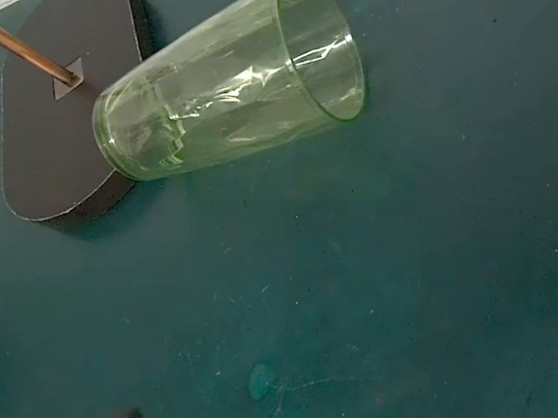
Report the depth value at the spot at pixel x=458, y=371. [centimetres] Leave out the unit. 25.6
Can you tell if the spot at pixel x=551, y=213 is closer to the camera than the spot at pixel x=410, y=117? yep
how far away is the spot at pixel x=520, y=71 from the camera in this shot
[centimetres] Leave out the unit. 28.5
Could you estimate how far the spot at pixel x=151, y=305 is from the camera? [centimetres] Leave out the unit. 36.8
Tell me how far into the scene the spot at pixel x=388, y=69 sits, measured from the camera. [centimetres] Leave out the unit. 33.4
